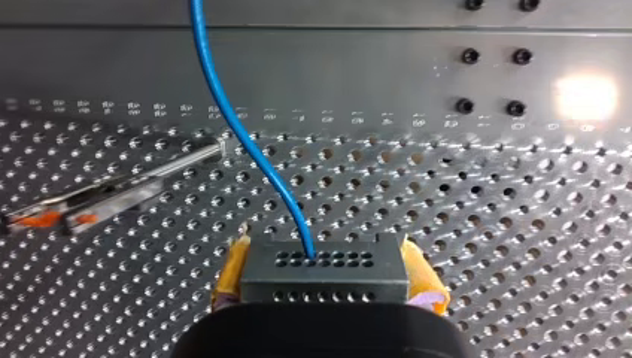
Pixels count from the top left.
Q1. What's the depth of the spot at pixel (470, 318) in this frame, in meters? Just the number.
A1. 0.321

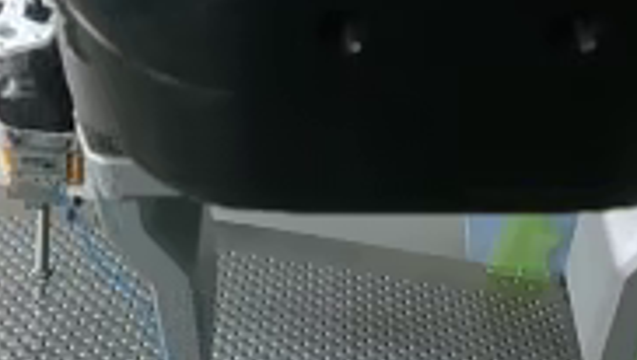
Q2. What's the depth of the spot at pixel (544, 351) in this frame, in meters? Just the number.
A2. 1.012

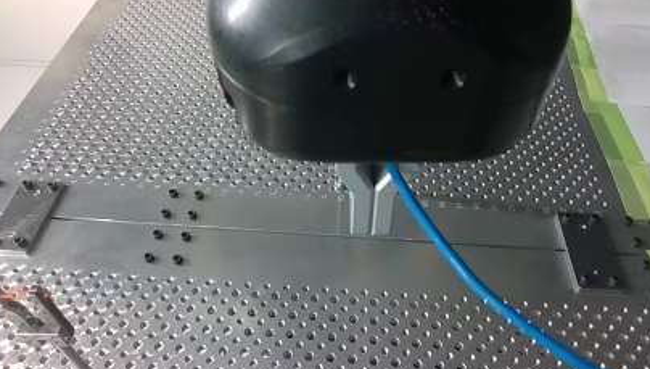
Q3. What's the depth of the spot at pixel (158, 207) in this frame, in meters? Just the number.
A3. 0.567

